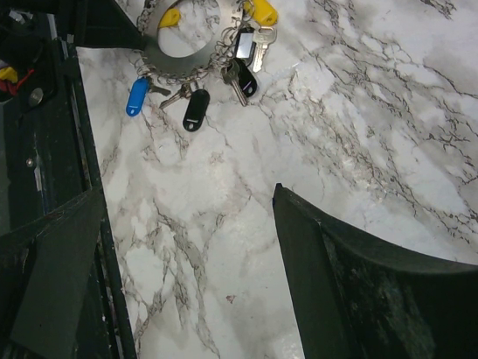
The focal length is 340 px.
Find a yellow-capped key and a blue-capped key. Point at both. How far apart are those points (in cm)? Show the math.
Yellow-capped key: at (265, 13), depth ≈ 36.3 cm
Blue-capped key: at (139, 91), depth ≈ 41.3 cm
Offset in the image plane ≈ 16.1 cm
Depth offset = 41.3 − 36.3 = 5.0 cm
Distance = √(offset in the image plane² + depth offset²) = √(16.1² + 5.0²) = 16.9 cm
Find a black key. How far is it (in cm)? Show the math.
Location: (195, 114)
Edge pixels: (189, 131), (202, 89)
Size in the image = √((202 − 189)² + (131 − 89)²) = 44 px
Real size ≈ 4.8 cm
Depth = focal length × real size ÷ size in the image = 340 × 4.8 ÷ 44 = 37.1 cm
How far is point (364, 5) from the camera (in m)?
0.322
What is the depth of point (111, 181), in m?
0.396
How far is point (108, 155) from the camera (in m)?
0.411
